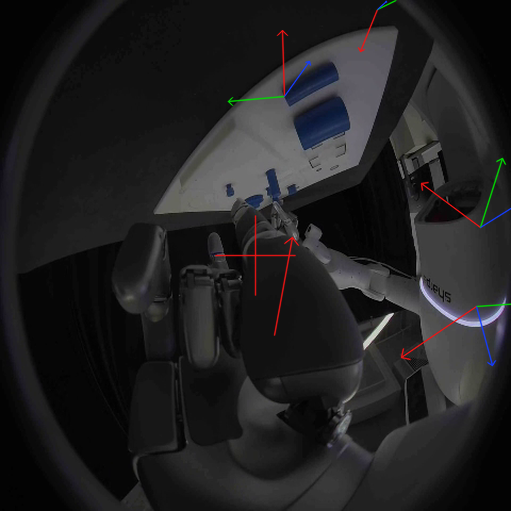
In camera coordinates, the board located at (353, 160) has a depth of twenty-eight centimetres.
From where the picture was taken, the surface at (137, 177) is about fifteen centimetres away.
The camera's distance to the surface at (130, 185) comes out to fifteen centimetres.
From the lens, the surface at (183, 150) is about fifteen centimetres away.
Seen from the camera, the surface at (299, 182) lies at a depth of thirty-six centimetres.
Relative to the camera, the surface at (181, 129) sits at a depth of twelve centimetres.
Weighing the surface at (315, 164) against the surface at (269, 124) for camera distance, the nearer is the surface at (269, 124).
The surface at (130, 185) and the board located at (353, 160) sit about forty-seven centimetres from each other.
